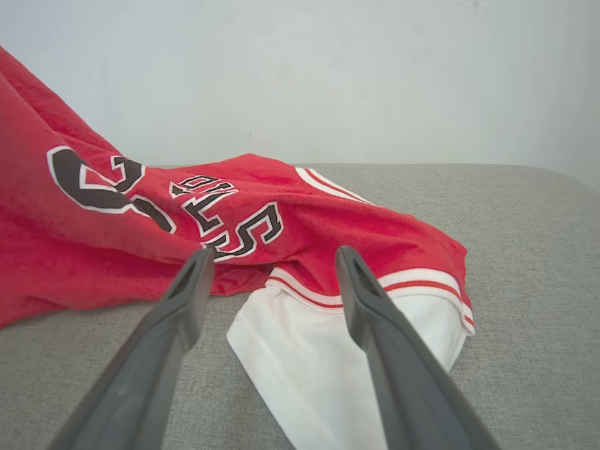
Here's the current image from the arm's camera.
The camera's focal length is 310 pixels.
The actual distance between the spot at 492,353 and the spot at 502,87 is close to 55 cm.
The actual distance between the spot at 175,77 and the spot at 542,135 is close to 71 cm.
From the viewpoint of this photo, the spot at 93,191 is 18 cm away.
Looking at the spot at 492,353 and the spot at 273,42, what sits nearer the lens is the spot at 492,353.
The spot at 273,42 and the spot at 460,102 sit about 36 cm from each other.
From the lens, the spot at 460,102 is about 57 cm away.
